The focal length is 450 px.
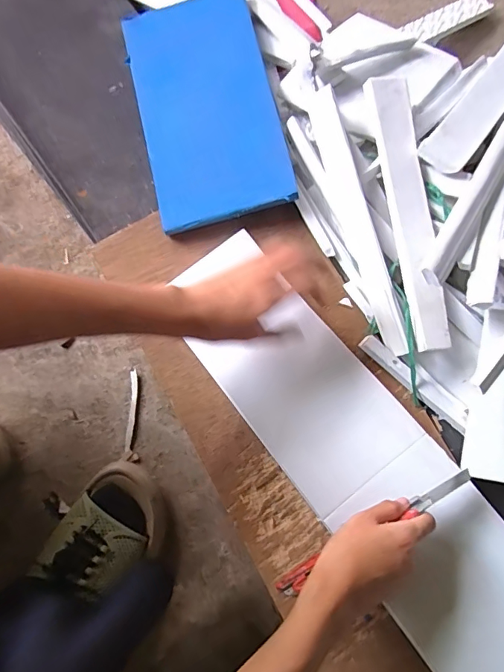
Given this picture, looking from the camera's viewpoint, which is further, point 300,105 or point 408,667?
point 300,105

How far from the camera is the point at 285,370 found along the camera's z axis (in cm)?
46.1

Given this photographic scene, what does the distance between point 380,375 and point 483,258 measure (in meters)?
0.15

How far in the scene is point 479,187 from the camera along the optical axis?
0.46 meters

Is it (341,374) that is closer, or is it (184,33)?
(341,374)

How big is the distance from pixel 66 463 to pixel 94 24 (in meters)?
0.55

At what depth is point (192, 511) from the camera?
0.51m

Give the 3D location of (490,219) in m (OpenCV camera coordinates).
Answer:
(0.235, -0.114, 0.449)

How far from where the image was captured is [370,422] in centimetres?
45.0

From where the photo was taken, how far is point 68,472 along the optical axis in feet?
1.74

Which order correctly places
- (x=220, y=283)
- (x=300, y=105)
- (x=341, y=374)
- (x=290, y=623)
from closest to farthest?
1. (x=290, y=623)
2. (x=220, y=283)
3. (x=341, y=374)
4. (x=300, y=105)

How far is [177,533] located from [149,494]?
0.200ft

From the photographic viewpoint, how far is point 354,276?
49.2cm

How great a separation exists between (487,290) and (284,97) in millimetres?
319

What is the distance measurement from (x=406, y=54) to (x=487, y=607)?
602 mm

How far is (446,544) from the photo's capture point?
1.356 feet

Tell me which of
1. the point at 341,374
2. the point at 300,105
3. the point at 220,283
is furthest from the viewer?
the point at 300,105

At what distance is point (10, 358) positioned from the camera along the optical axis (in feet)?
1.83

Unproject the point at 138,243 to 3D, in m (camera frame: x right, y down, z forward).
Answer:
(-0.125, -0.101, 0.509)

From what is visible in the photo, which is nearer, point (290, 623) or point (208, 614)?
point (290, 623)

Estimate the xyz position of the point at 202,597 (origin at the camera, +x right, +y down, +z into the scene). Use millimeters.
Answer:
(-56, 294, 492)

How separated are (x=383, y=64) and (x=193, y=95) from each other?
225 millimetres

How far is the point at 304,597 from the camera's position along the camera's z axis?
0.32 metres
